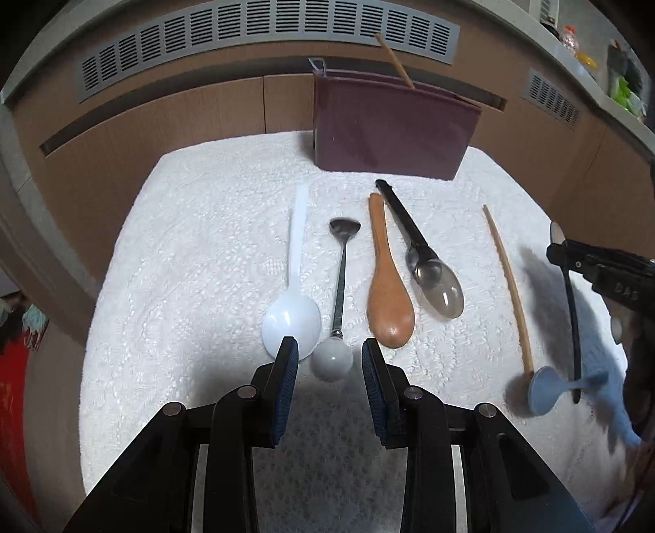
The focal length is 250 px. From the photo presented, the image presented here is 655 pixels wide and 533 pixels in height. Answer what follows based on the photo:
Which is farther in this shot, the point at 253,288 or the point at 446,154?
the point at 446,154

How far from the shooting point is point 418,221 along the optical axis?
0.218m

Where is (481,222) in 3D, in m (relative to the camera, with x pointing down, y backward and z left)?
(-0.048, -0.230, -0.163)

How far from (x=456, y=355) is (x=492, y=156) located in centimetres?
49.0

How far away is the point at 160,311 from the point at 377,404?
0.488ft

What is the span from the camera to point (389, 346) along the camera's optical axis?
13.9 centimetres

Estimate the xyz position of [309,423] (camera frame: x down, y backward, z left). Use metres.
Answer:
(0.080, -0.110, 0.009)

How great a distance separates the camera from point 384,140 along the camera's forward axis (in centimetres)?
23.8

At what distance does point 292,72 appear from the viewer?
27.5 centimetres

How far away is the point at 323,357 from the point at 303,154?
0.797 ft

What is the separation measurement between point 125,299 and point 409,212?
0.253 m

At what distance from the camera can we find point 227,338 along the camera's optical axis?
13.7 cm

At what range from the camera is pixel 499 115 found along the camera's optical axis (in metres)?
0.343

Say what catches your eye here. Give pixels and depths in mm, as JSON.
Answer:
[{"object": "worktop", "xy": [204, 246], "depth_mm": 181}, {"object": "ball-ended metal spoon", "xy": [340, 295], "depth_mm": 160}]

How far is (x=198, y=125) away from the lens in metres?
0.294

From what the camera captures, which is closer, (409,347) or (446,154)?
(409,347)

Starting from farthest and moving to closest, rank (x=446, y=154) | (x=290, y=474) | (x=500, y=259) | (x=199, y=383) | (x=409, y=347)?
1. (x=446, y=154)
2. (x=500, y=259)
3. (x=409, y=347)
4. (x=199, y=383)
5. (x=290, y=474)

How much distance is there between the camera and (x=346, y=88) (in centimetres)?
19.2
